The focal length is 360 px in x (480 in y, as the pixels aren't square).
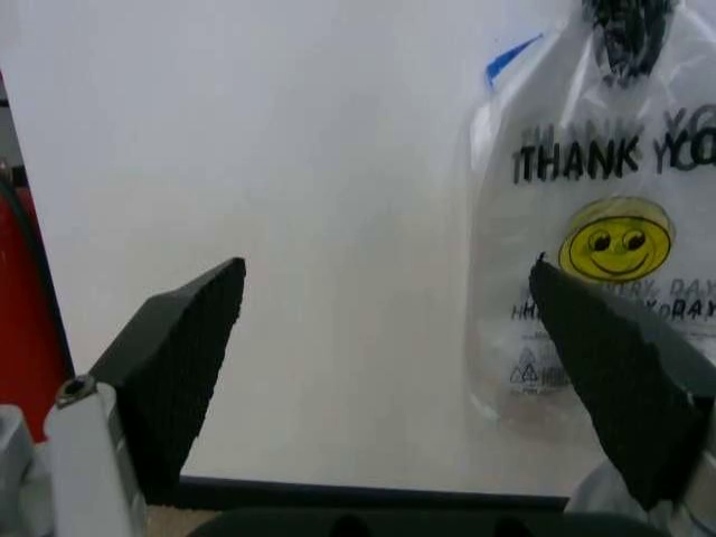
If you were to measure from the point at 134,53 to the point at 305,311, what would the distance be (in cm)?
33.9

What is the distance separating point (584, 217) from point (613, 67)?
0.125 m

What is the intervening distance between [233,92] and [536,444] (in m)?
0.573

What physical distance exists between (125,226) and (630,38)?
65.4 cm

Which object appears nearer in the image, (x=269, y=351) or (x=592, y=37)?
(x=592, y=37)

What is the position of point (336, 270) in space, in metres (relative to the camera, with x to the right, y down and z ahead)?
(-0.026, 0.000, 0.511)

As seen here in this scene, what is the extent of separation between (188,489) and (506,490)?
1.747ft

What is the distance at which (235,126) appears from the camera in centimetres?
47.8

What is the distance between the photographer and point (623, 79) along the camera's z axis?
0.390 meters

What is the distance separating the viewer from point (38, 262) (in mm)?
568

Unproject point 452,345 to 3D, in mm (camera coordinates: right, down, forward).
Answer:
(140, 81, 522)

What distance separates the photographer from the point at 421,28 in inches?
16.91

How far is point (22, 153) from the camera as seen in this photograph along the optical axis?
51.8 cm

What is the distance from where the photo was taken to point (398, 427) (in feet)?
1.846

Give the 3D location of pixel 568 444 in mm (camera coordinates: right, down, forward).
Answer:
(320, 196, 540)

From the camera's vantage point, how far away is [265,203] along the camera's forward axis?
1.635 ft

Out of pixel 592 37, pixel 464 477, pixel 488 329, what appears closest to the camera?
pixel 592 37

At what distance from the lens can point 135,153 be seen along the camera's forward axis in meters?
0.499

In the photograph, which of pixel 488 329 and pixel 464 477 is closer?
pixel 488 329

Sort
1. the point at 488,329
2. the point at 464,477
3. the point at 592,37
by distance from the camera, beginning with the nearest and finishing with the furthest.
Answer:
the point at 592,37 < the point at 488,329 < the point at 464,477

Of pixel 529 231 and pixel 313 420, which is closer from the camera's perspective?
pixel 529 231

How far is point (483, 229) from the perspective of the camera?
1.455 ft

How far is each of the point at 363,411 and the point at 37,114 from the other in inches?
22.04
